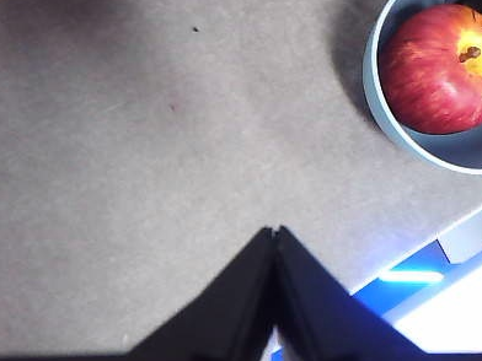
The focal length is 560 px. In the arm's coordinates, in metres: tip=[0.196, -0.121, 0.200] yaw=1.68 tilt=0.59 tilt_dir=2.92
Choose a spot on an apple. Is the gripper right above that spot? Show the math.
Apple: at (449, 60)
Going straight down, the gripper lands at: (202, 246)
Gap right in the picture ≈ 0.123 m
Gap up in the picture ≈ 0.097 m
Picture right, in the arm's axes = (cos(yaw), sin(yaw)) = (cos(1.68), sin(1.68)) = (-0.109, 0.994)
Picture up, in the arm's axes = (-sin(yaw), cos(yaw)) = (-0.994, -0.109)
Move = gap right · picture right + gap up · picture up = 0.123 · (-0.109, 0.994) + 0.097 · (-0.994, -0.109) = (-0.110, 0.112) m
Target = tip + move = (0.196, -0.121) + (-0.110, 0.112) = (0.086, -0.009) m
Distance to move = √((-0.110)² + 0.112²) = 0.157 m
Lined up (within 0.02 m)? 0.157 ≥ 0.02, so no
